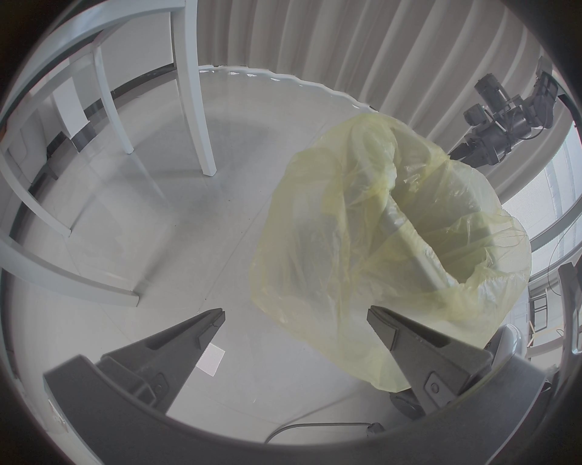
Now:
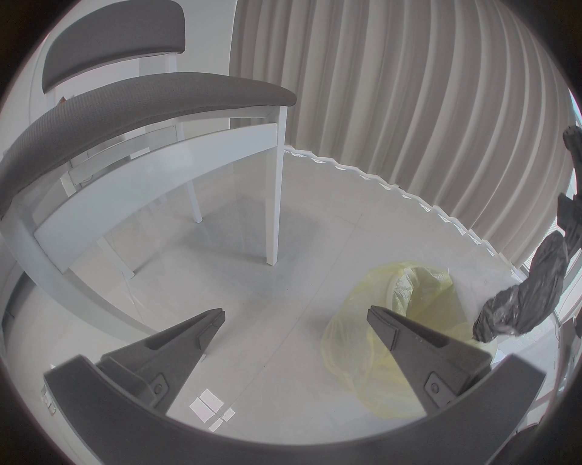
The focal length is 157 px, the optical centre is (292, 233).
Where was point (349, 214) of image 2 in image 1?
[309, 122]
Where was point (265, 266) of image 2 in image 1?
[203, 178]
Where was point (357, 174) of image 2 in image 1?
[322, 90]
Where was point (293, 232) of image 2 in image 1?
[240, 140]
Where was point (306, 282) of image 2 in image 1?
[253, 189]
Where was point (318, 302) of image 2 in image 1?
[269, 211]
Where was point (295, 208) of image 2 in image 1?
[244, 118]
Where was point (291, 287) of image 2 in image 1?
[234, 197]
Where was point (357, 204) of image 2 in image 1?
[320, 115]
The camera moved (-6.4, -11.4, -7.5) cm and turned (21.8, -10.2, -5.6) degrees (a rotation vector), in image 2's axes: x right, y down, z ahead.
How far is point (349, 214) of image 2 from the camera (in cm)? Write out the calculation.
Same point in image 1: (309, 122)
Lens distortion: too large to triangulate
Depth ≈ 75.8 cm
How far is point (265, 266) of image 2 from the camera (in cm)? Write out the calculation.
Same point in image 1: (203, 178)
Lens distortion: too large to triangulate
Depth ≈ 49.3 cm
